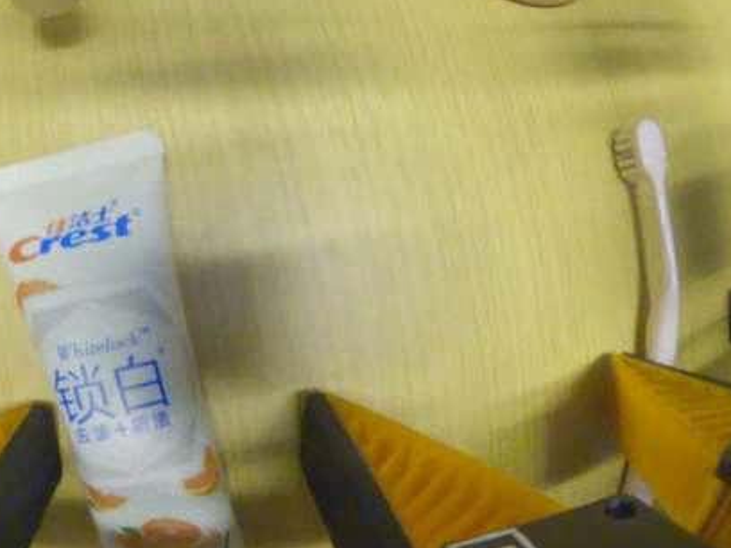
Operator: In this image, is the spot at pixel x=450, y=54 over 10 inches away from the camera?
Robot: No.
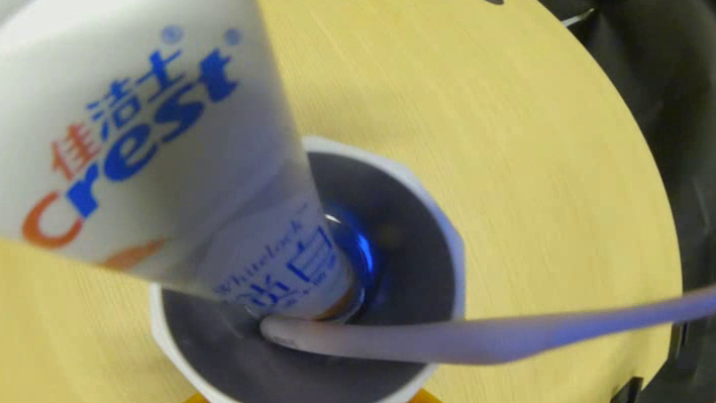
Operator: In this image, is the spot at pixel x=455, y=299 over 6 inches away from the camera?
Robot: No.
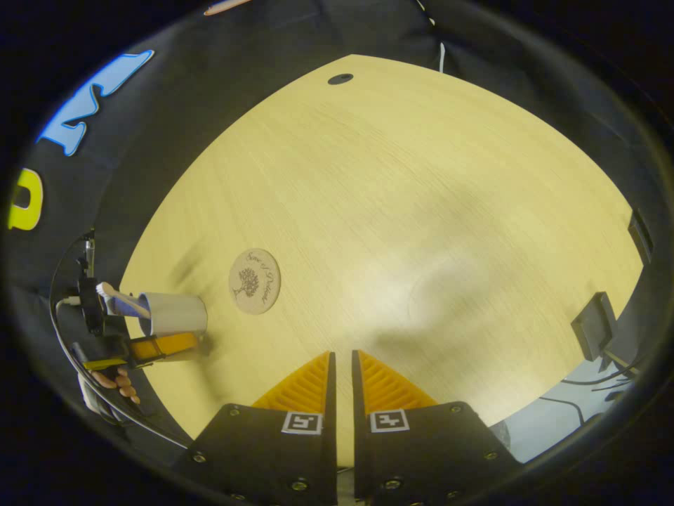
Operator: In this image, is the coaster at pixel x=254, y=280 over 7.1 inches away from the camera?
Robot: Yes.
